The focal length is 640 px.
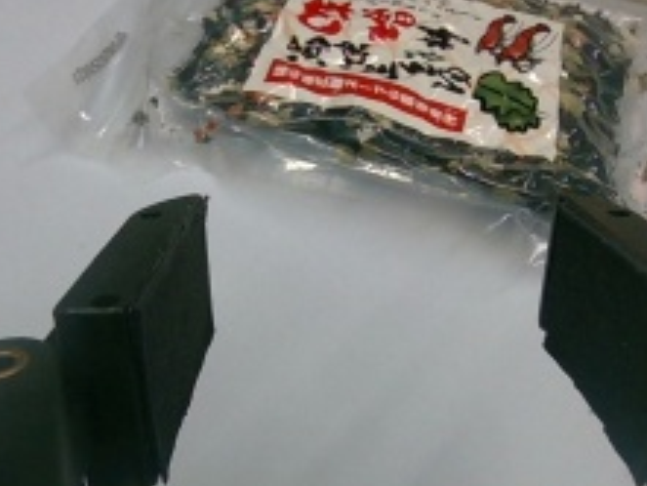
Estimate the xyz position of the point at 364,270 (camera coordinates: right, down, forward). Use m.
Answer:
(0.014, 0.009, 0.213)

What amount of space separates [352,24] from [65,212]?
13.8 centimetres

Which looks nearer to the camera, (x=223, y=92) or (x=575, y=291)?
(x=575, y=291)

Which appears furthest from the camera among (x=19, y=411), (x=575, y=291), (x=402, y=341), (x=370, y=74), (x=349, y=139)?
(x=370, y=74)

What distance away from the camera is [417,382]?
189mm

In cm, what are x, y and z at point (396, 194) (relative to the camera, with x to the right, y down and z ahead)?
(2.7, -1.8, 23.4)

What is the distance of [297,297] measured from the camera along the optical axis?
0.204 meters

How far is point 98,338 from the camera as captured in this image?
0.077m

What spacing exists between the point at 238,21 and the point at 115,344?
217 mm

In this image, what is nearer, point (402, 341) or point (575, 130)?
point (402, 341)

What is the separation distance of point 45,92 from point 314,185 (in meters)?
0.111

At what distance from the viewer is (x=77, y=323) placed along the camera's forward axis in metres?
0.076

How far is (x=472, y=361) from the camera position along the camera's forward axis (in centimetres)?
19.5

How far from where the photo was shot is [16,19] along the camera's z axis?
0.917ft

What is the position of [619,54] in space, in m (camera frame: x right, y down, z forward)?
(0.132, -0.084, 0.283)

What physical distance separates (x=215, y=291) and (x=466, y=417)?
0.087 m

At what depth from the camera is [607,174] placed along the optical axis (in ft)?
0.765

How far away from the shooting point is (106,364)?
0.077 m

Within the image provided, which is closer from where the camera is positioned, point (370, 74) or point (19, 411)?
point (19, 411)

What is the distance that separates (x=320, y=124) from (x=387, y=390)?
0.099 m

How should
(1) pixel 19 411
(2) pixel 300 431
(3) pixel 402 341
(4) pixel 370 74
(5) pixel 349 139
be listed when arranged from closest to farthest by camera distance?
(1) pixel 19 411
(2) pixel 300 431
(3) pixel 402 341
(5) pixel 349 139
(4) pixel 370 74

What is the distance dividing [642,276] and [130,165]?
19.0cm

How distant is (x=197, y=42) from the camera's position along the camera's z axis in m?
0.257
